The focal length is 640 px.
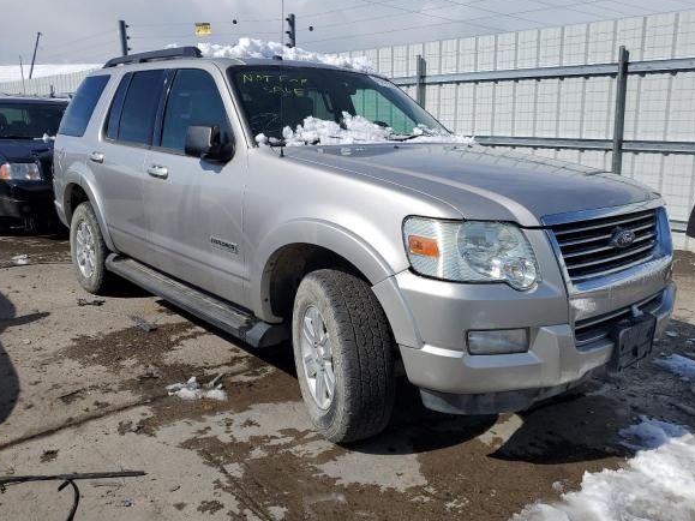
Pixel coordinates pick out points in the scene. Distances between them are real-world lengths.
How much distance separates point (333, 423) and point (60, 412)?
63.2 inches

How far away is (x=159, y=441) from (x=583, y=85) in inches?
298

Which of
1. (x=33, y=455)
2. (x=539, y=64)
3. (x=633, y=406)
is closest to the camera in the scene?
(x=33, y=455)

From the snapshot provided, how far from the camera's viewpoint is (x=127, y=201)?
4.81m

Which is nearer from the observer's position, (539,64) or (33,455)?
(33,455)

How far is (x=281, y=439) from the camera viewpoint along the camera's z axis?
10.8 ft

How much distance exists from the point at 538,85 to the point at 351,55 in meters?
4.05

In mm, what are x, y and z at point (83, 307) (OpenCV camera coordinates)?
(-2260, 406, 5516)

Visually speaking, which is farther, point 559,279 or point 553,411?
point 553,411

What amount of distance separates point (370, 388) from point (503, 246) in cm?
87

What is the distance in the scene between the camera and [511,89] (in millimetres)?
9483

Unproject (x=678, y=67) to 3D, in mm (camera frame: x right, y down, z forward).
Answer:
(4002, -2327, 7698)

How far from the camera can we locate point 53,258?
7.45 m

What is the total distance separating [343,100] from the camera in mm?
4272

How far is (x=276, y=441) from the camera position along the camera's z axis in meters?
3.27

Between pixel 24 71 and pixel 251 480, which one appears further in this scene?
pixel 24 71

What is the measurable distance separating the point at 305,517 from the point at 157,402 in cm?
143

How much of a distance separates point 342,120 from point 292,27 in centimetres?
762

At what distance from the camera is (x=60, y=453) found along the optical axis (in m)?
3.14

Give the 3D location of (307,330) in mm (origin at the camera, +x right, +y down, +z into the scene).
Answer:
(-201, 357, 3264)

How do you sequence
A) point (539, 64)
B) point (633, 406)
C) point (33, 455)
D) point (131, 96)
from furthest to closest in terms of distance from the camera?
point (539, 64), point (131, 96), point (633, 406), point (33, 455)

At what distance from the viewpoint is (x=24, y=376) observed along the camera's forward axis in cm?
406

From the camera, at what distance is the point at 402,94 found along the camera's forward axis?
4.92 meters
